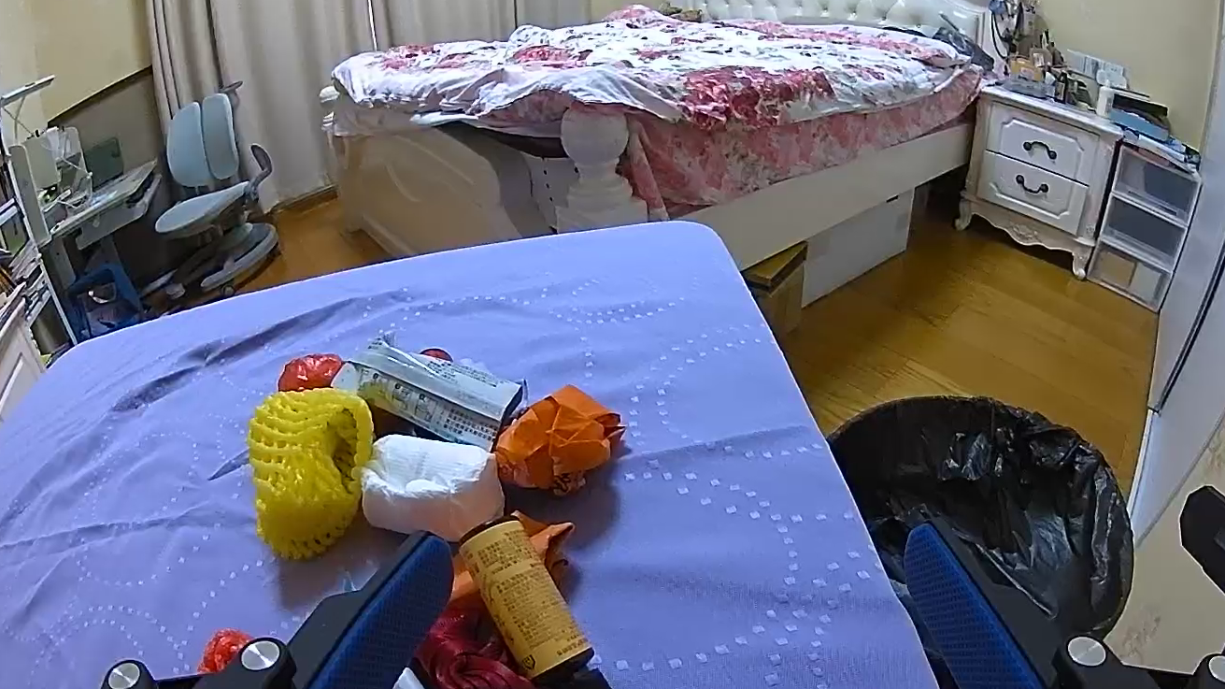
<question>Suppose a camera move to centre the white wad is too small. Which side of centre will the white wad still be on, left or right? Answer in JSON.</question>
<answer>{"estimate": "left"}</answer>
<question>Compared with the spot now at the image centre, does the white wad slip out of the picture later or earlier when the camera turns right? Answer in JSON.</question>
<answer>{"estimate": "earlier"}</answer>
